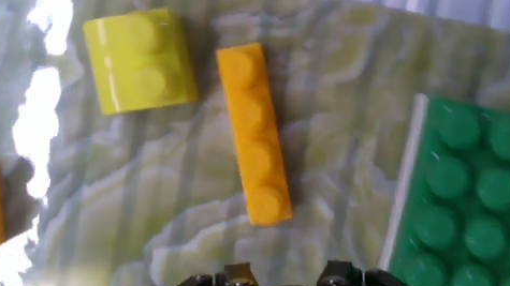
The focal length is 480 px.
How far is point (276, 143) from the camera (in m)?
0.347
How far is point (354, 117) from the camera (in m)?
0.364
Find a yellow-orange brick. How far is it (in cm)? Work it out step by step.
Position in the image: (239, 59)
Edges: (238, 47), (273, 223)
Apparent span = √((273 − 238)² + (223 − 47)²) = 179 px
True span ≈ 12.3 cm
Distance = focal length × true span / apparent span = 480 × 12.3 / 179 = 33.0 cm
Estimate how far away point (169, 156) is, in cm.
36.7
